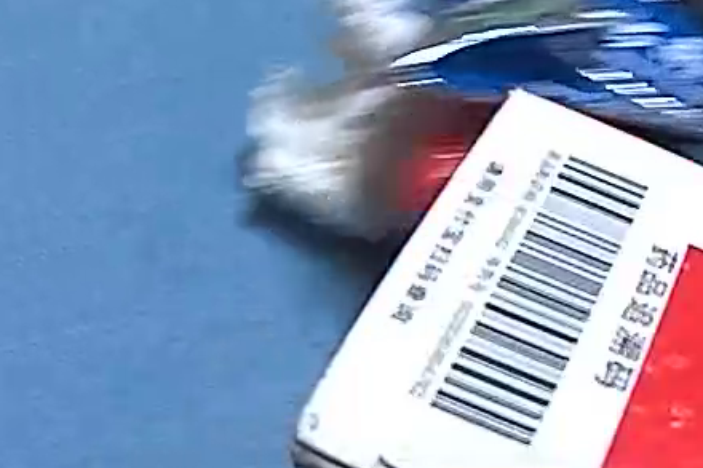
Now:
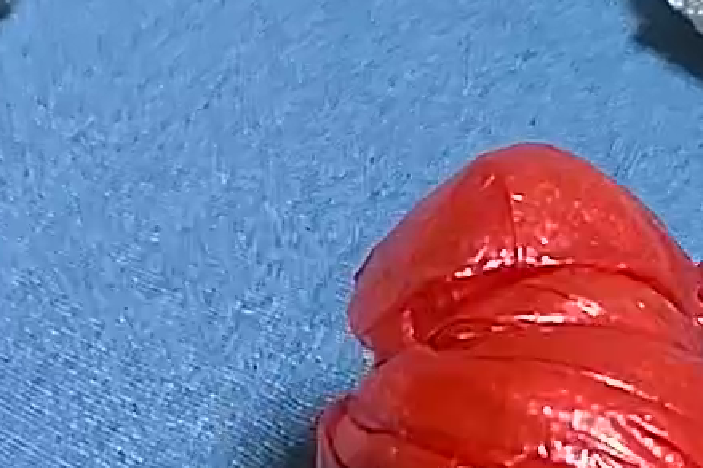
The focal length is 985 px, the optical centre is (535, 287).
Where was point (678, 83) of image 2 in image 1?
[288, 254]
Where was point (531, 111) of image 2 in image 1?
[155, 312]
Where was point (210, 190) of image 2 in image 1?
out of view
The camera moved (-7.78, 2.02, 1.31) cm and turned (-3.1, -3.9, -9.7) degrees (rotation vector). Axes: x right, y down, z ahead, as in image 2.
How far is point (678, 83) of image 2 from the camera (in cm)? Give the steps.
In image 1: (288, 254)
Lens distortion: small
Corrected for the turn = (288, 254) rotated by (3.1, 3.9, 9.7) degrees = (370, 166)
Parallax in x = 370 - 678 = -308 px
Pixels from centre = 370 - 535 = -165 px
Depth = (focal length * move right - pixels from centre * move ahead) / parallax = (985 * (-7.78) - (-165) * 1.31) / (-308) = (-7663.3 - (-216.15)) / (-308) = -7447.15 / (-308) = 24.2 cm
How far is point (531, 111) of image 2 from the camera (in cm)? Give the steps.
In image 1: (155, 312)
Lens distortion: too large to triangulate
Depth by eye: about 23.0 cm
